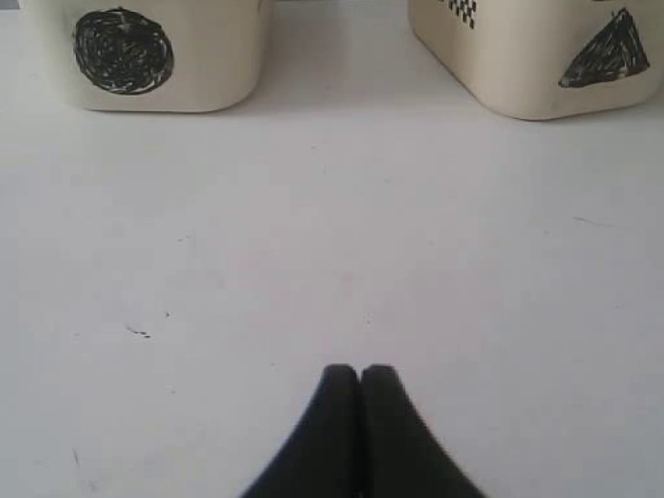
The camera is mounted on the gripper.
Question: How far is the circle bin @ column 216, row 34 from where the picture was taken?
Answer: About 441 mm

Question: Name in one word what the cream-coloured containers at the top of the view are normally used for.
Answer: Storage

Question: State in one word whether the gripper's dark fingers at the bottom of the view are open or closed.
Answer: Closed

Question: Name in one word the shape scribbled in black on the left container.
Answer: Circle

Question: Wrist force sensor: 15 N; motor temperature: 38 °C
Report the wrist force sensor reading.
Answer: 15 N

